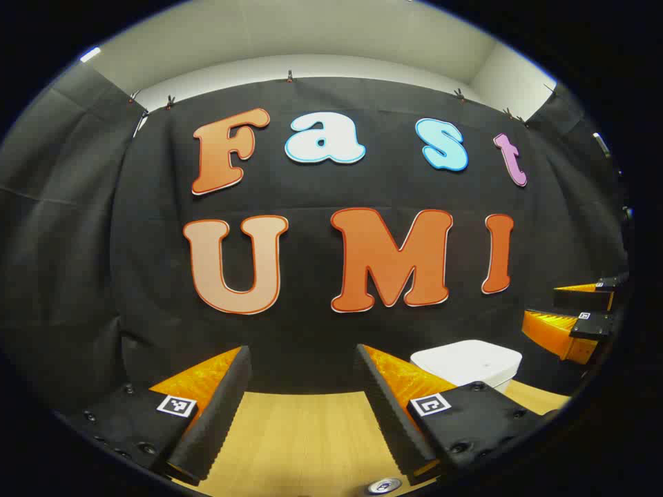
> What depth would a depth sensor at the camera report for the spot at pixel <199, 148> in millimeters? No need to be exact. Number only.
553
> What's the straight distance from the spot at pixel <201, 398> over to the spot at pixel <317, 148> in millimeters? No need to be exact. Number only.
639
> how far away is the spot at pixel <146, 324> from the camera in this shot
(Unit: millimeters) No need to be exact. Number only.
473
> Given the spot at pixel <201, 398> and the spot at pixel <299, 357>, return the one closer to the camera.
spot at pixel <201, 398>
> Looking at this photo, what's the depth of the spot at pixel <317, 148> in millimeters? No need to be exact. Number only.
563
